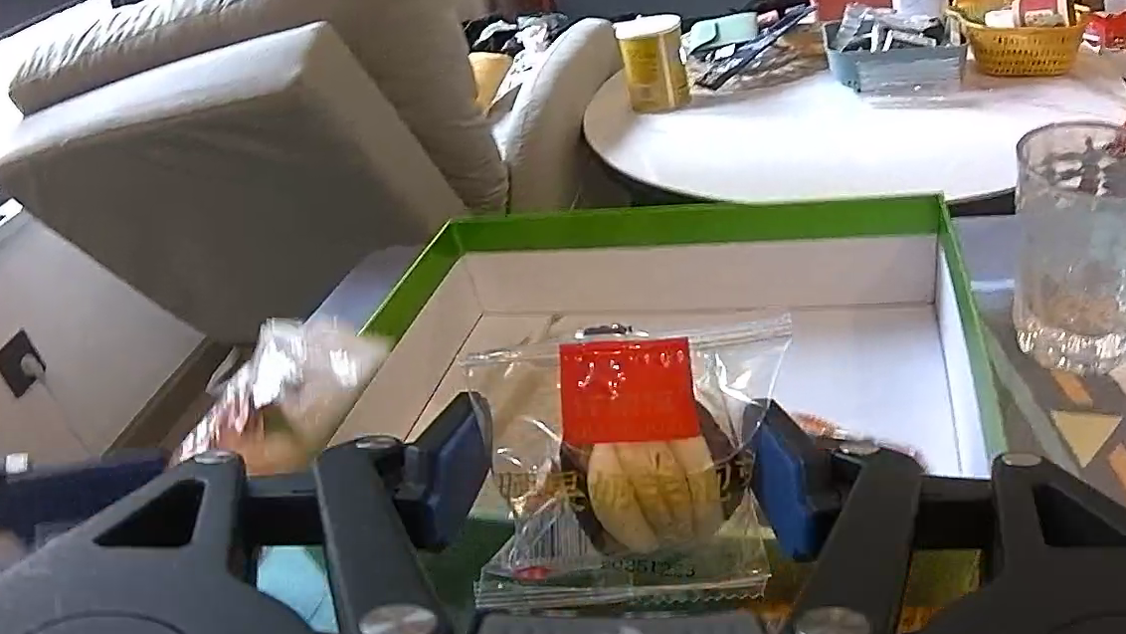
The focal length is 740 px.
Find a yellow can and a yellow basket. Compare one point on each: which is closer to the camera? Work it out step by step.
Yellow can: pixel (652, 66), depth: about 94.9 cm
Yellow basket: pixel (1018, 41), depth: about 82.5 cm
Comparison: 82.5 < 94.9
Closer to the camera: yellow basket
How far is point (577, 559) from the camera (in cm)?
11.7
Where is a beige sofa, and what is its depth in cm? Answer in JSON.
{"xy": [262, 110], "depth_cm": 53.0}
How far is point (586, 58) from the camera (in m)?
1.04
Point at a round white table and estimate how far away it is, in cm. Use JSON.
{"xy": [809, 150], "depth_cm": 77.8}
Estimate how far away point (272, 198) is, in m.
0.64
